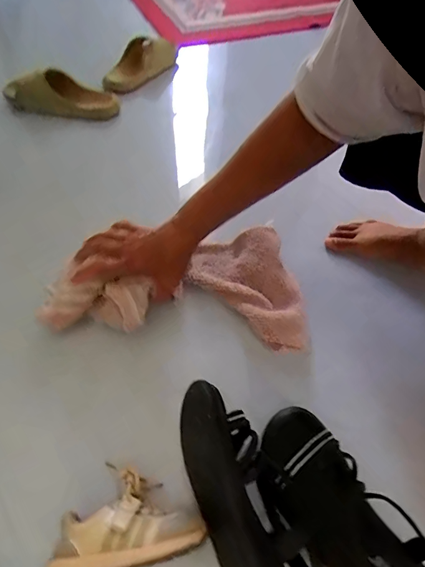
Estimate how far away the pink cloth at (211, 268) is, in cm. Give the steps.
Edge pixels: (41, 305), (304, 305)
Actual size parallel to the image plane: about 39.5 cm
Size in the image = 304 - 41 = 263 px
Focal length: about 360 px
Distance from the camera = focal length * actual size / size in the image = 360 * 39.5 / 263 = 54.1 cm
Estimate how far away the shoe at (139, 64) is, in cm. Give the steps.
Edge pixels: (103, 88), (171, 43)
Actual size parallel to the image plane: about 22.5 cm
Size in the image = sqrt((171 - 103)^2 + (88 - 43)^2) = 82 px
Distance from the camera = focal length * actual size / size in the image = 360 * 22.5 / 82 = 98.8 cm
